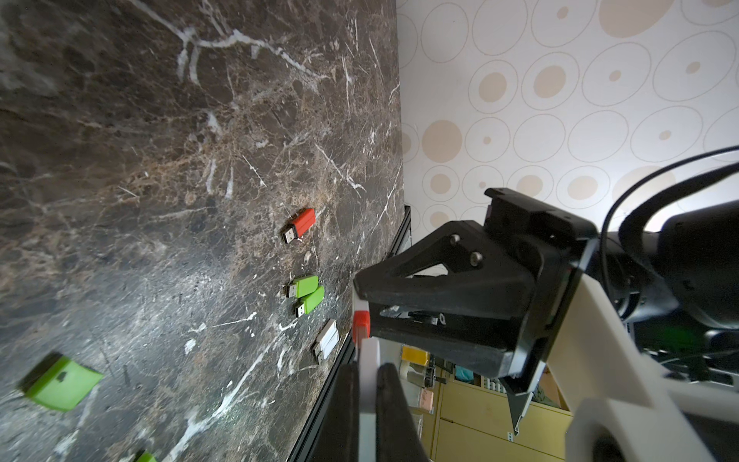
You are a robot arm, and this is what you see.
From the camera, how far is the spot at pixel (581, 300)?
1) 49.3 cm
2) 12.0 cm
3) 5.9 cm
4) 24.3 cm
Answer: 2)
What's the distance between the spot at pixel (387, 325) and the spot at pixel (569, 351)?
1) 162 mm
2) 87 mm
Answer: 2)
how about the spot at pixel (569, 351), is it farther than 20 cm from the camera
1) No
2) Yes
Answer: 1)
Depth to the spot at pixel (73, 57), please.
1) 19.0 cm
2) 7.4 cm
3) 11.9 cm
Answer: 3)
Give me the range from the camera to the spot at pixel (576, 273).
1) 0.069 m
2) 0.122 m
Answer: 2)
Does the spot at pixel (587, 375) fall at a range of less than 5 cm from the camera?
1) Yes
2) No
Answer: 2)
